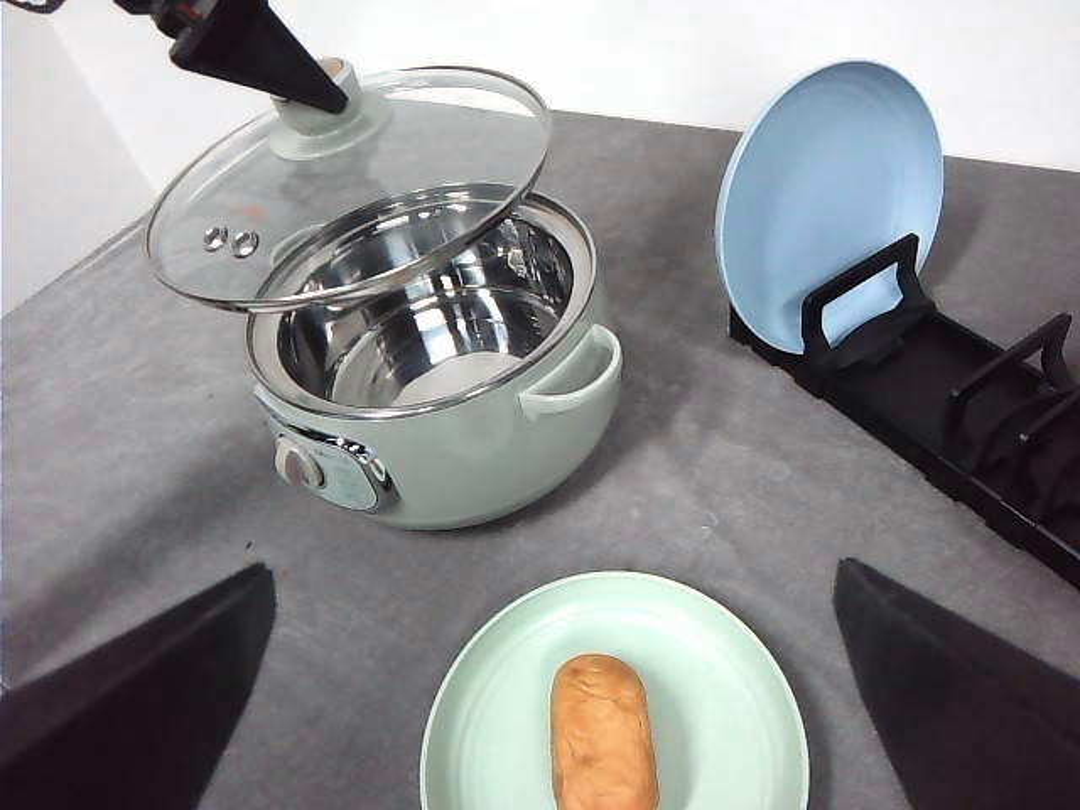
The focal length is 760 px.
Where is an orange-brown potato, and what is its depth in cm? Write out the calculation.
Position in the image: (606, 731)
Edge pixels: (550, 731), (650, 731)
Apparent span = 650 - 550 = 100 px
Actual span ≈ 4.9 cm
Depth = focal length · actual span / apparent span = 760 · 4.9 / 100 = 37.2 cm
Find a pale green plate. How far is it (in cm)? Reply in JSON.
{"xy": [491, 728], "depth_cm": 43.1}
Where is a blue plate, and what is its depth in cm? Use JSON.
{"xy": [836, 178], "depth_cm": 55.2}
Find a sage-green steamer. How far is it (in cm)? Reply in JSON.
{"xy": [458, 458], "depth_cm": 45.8}
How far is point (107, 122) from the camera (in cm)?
141.8
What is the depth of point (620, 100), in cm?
88.3
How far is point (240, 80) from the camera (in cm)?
41.3
